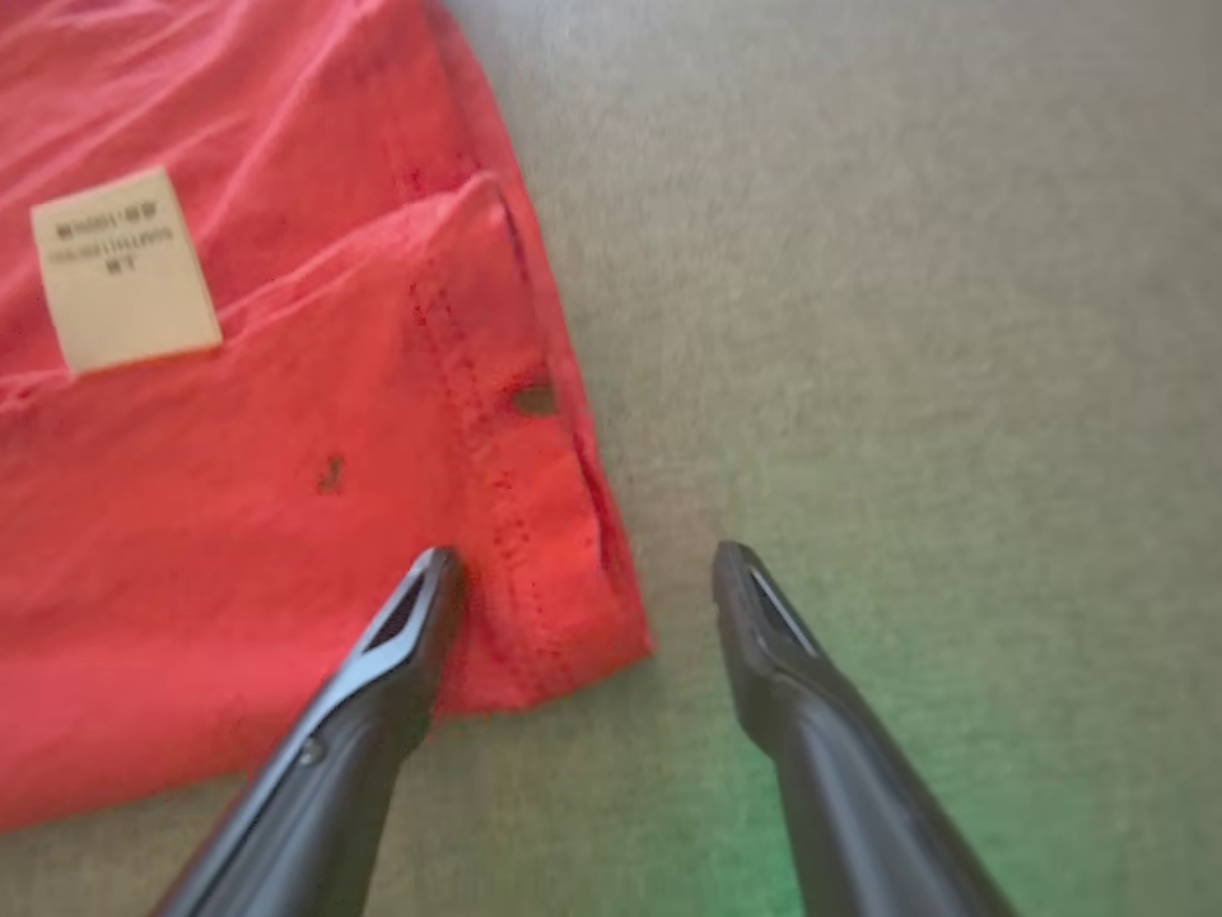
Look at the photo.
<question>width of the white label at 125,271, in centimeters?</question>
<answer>~2.9 centimeters</answer>
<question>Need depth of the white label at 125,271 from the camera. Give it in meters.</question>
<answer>~0.114 meters</answer>
